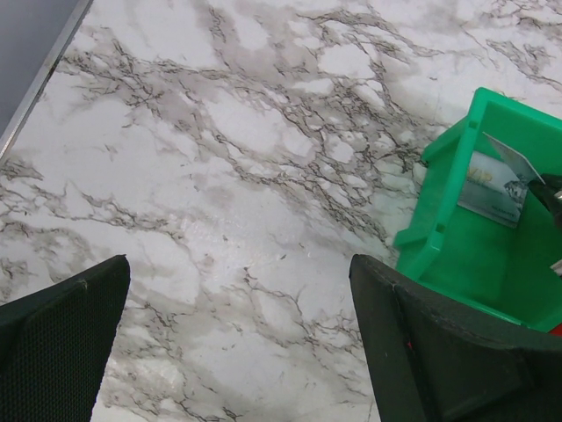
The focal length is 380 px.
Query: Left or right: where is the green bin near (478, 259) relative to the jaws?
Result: Right
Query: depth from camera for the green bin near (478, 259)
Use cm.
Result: 35.6 cm
